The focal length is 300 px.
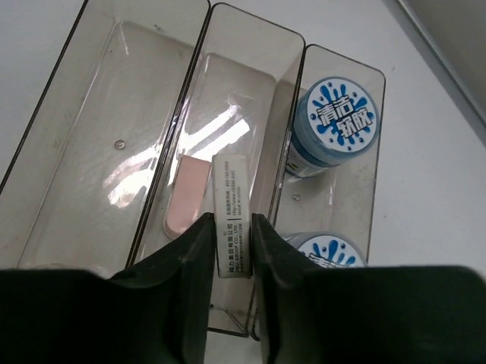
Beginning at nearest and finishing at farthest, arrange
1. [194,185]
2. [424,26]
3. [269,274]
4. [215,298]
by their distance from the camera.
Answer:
[269,274] < [194,185] < [215,298] < [424,26]

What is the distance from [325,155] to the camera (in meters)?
0.218

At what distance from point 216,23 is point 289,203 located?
0.540ft

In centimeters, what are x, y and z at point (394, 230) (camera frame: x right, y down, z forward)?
(15.1, 4.4, 29.7)

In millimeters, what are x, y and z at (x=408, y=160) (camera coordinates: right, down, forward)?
(177, -28, 320)

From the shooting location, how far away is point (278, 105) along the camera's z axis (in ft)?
0.856

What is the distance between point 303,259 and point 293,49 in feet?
0.691

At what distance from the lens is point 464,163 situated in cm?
34.2

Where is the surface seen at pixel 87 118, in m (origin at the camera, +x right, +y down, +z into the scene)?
(-0.128, -0.055, 0.240)

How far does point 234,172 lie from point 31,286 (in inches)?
4.32

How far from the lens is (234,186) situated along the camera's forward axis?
0.453 feet

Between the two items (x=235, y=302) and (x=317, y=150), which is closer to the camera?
(x=317, y=150)

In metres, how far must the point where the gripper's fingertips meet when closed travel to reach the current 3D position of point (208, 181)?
0.079

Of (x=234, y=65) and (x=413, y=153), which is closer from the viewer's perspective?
(x=234, y=65)

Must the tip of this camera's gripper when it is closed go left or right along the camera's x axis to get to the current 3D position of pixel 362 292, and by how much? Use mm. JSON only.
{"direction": "right", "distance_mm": 19}

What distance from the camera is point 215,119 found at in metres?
0.269

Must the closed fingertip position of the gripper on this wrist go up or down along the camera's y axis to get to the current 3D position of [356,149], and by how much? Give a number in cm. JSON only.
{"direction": "up", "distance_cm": 4.4}

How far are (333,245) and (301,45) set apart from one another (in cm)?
16.0

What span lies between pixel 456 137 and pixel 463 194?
0.069 m

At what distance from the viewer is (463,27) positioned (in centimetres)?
37.6

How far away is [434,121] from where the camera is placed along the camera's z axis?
343 millimetres

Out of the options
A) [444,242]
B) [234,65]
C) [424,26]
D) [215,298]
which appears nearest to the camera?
[215,298]

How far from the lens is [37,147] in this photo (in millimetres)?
182

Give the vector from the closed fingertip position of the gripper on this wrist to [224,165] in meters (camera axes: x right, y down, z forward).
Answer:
(-0.004, -0.026, -0.009)

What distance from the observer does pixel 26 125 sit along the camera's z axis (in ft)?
0.747
